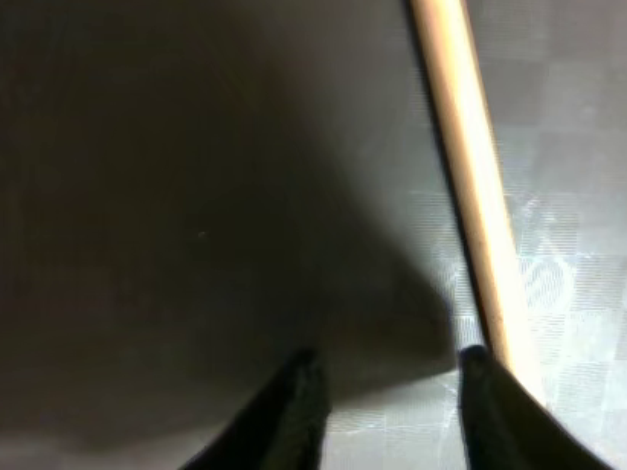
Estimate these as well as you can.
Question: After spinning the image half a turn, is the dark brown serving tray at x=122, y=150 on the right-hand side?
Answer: Yes

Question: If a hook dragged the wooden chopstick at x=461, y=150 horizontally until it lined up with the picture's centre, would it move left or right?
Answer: Left

